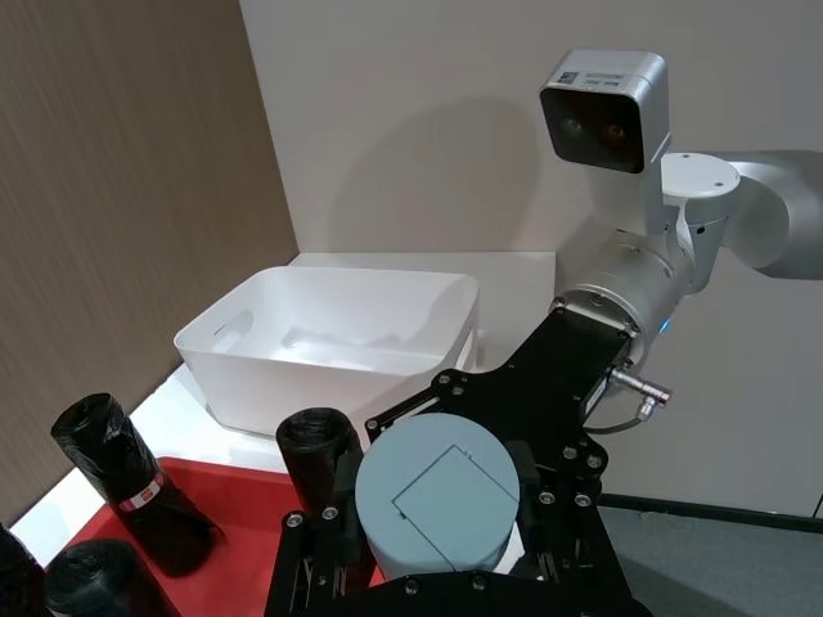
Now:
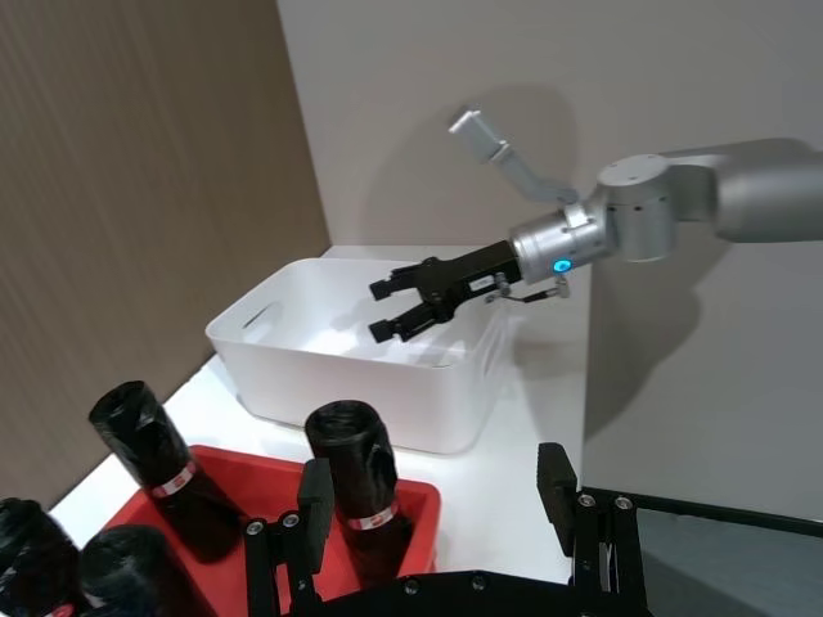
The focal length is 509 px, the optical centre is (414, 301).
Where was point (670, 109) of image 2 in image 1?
hidden
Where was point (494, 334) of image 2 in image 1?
[462, 340]
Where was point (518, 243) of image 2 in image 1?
moved
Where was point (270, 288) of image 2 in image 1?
[239, 297]
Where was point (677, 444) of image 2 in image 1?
[640, 443]
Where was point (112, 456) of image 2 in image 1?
[75, 471]
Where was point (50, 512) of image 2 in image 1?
[10, 530]
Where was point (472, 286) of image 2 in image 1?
moved
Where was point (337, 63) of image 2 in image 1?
[305, 71]
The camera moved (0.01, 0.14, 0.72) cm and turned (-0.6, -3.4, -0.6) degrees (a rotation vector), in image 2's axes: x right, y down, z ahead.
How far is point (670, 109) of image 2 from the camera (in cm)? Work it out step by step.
Same point in image 1: hidden, so can't triangulate
Estimated depth ~ 73.6 cm
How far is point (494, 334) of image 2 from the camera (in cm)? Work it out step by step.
Same point in image 1: (462, 340)
Lens distortion: small
Without the rotation = (462, 340) rotated by (0.6, 3.4, 0.6) degrees = (492, 336)
Disparity in x = 492 - 494 = -2 px, too small to triangulate
Estimated depth ~ 52.0 cm
